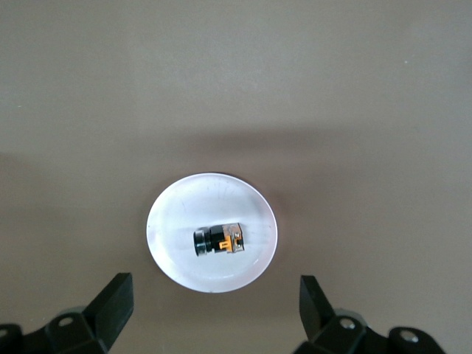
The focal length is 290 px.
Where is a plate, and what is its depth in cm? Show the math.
Position in the image: (202, 199)
Edges: (147, 232), (276, 232)
Size in the image = 276 - 147 = 129 px
Physical size: about 18.4 cm
Depth = focal length * physical size / size in the image = 290 * 18.4 / 129 = 41.4 cm
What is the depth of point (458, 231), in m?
0.41
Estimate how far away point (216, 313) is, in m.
0.46
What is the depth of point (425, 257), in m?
0.42
